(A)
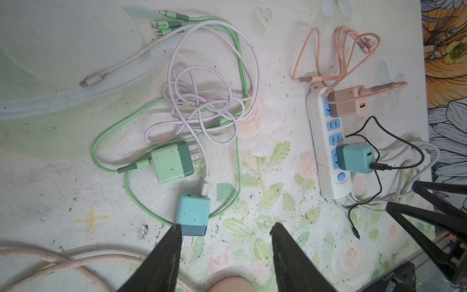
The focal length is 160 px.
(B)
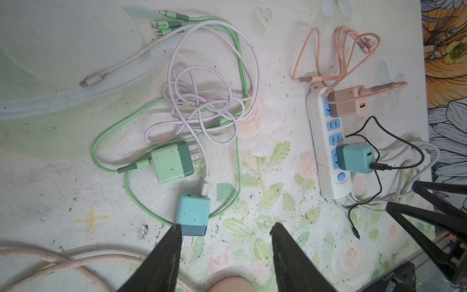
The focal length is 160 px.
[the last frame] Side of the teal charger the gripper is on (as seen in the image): left
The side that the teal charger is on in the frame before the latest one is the right.
